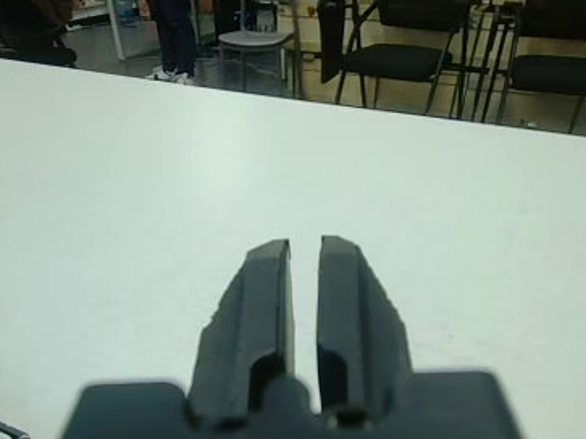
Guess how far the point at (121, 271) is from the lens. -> About 32.5 centimetres.
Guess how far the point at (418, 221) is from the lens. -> About 37.7 centimetres.
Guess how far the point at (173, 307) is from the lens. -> About 29.2 centimetres.
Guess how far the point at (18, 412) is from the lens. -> About 22.5 centimetres.
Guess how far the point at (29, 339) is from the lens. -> About 26.9 centimetres.
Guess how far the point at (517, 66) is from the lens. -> About 208.4 centimetres.
